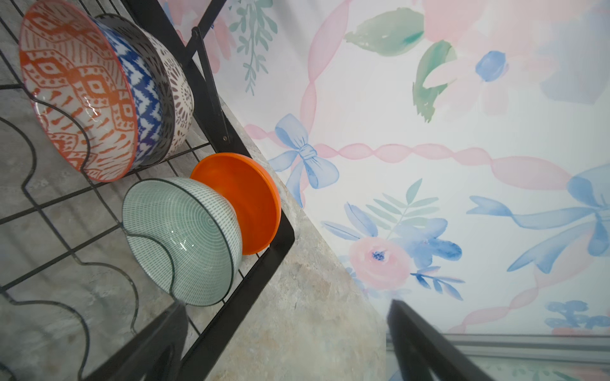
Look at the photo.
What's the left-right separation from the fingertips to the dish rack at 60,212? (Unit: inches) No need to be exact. 8 inches to the left.
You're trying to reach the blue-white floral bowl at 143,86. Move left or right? The blue-white floral bowl at 143,86? left.
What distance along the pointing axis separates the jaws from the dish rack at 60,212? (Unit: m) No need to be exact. 0.09 metres or so.
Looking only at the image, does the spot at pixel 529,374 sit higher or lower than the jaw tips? In the image, the spot at pixel 529,374 appears lower than the jaw tips.
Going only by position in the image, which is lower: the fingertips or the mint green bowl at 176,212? In the image, the fingertips appear lower than the mint green bowl at 176,212.
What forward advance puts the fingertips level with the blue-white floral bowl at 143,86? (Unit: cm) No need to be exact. Approx. 10 centimetres.
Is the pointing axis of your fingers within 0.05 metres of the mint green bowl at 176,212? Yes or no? no
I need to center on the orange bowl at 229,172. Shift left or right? My answer: left.
